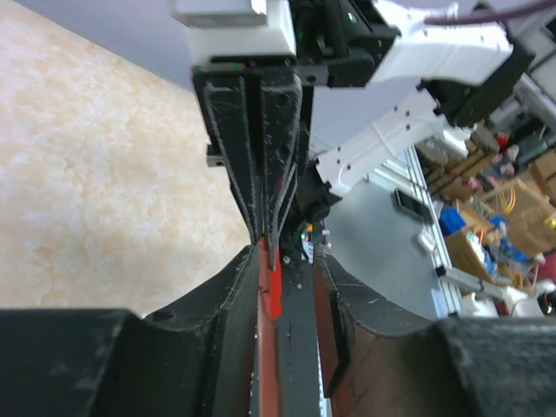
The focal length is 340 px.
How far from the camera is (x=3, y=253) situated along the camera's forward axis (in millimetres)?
385

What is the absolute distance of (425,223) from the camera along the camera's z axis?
38.10 inches

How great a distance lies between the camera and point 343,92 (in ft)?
2.59

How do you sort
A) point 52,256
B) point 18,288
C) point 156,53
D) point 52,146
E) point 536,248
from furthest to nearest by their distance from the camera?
point 536,248
point 156,53
point 52,146
point 52,256
point 18,288

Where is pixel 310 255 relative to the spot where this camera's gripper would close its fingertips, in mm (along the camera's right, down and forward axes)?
(53, 70, 502)

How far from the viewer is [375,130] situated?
50.2 centimetres

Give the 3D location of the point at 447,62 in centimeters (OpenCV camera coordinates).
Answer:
(17.5, -15.5, 35.6)

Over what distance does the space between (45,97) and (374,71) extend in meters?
0.50

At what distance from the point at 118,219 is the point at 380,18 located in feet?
1.35

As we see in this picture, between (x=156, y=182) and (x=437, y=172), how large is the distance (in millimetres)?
2865

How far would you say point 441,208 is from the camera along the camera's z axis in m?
2.95

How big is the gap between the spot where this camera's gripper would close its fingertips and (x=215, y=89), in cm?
9.7

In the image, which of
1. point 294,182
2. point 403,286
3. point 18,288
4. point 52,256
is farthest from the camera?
point 403,286

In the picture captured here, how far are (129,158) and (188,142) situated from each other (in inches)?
4.88

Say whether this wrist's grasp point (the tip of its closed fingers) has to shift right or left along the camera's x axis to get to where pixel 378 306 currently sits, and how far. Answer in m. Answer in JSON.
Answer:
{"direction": "right", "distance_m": 0.022}

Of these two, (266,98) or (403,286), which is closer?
(266,98)

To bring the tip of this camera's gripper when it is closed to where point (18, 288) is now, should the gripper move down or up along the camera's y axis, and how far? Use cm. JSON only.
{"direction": "down", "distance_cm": 7.0}

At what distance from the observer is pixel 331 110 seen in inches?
32.64

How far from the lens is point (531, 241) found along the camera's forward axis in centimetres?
255.5

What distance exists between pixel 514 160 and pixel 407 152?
4.00 meters

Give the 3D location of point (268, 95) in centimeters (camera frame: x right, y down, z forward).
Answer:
(-0.8, -6.1, 18.2)

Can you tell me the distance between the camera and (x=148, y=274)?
0.47 meters

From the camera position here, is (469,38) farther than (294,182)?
Yes

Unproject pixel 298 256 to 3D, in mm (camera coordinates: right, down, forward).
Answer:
(29, 87, 624)

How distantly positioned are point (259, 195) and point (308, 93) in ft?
0.24

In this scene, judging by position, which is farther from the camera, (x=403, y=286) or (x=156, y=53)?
(x=403, y=286)

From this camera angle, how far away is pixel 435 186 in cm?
296.2
